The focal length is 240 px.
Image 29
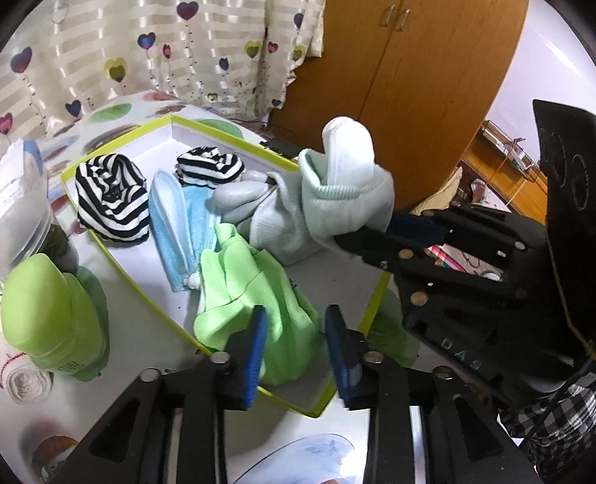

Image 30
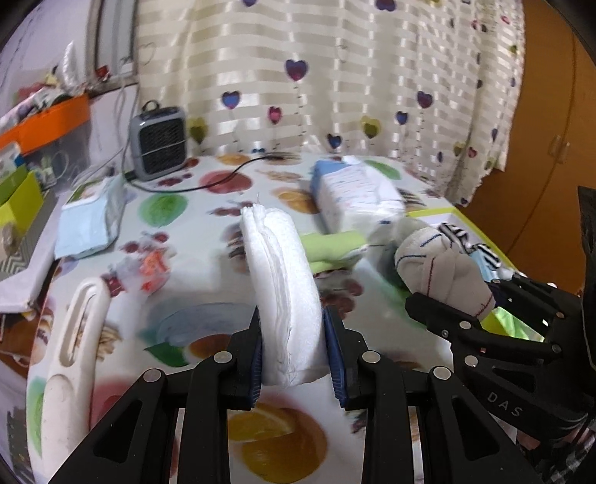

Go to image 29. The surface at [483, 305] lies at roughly 2.8 inches from the camera.
